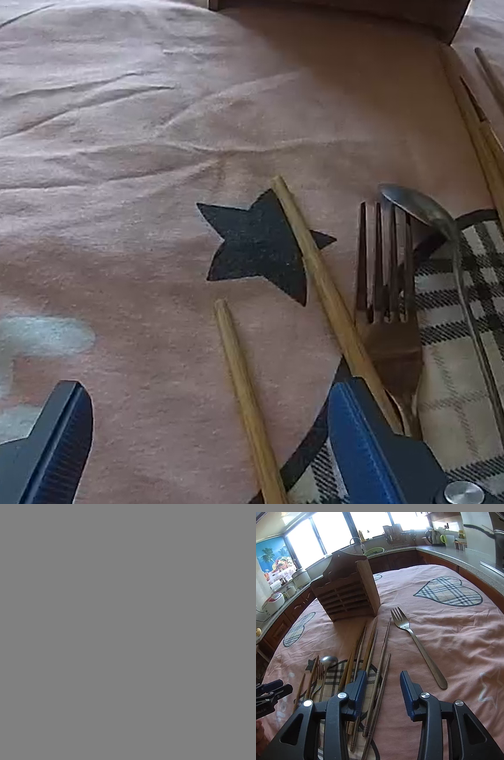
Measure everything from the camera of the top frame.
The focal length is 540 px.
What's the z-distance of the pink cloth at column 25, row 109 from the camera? I'd estimate 207 millimetres.
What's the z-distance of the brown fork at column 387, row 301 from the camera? I'd estimate 183 millimetres.
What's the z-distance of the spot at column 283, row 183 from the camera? I'd estimate 203 millimetres.
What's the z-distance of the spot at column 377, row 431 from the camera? I'd estimate 98 millimetres.
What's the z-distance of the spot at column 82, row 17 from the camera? I'd estimate 250 millimetres.
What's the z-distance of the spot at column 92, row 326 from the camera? I'd estimate 162 millimetres.
